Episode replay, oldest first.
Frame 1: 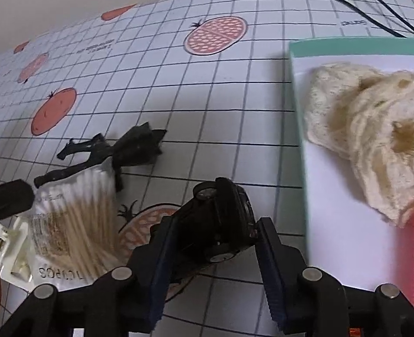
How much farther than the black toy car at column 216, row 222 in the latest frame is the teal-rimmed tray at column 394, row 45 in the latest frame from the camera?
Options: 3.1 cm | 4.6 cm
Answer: 4.6 cm
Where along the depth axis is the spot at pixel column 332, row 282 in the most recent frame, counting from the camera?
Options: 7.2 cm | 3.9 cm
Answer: 7.2 cm
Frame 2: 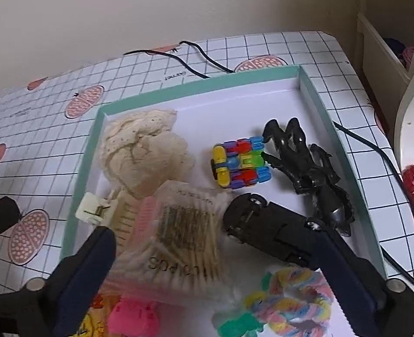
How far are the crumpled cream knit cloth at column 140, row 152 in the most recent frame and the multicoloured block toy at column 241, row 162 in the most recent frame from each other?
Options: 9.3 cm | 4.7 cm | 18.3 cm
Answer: 9.3 cm
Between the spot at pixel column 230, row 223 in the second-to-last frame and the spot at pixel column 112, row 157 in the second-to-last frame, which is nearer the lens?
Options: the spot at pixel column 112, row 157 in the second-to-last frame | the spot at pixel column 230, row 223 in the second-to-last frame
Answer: the spot at pixel column 230, row 223 in the second-to-last frame
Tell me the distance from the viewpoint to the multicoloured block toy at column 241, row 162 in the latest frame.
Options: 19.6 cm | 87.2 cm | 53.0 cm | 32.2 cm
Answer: 19.6 cm
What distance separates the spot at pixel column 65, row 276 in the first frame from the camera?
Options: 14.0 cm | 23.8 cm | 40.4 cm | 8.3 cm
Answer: 14.0 cm
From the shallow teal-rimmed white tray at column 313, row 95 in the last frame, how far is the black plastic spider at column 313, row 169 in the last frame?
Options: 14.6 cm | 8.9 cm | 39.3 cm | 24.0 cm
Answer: 8.9 cm
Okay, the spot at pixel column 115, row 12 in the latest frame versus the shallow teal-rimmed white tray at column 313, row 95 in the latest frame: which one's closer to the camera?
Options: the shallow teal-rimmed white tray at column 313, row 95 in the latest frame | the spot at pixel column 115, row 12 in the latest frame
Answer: the shallow teal-rimmed white tray at column 313, row 95 in the latest frame
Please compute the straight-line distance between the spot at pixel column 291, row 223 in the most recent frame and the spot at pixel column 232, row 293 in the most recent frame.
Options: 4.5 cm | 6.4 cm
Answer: 6.4 cm
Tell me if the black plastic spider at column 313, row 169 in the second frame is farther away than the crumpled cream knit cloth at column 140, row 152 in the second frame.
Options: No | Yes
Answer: No
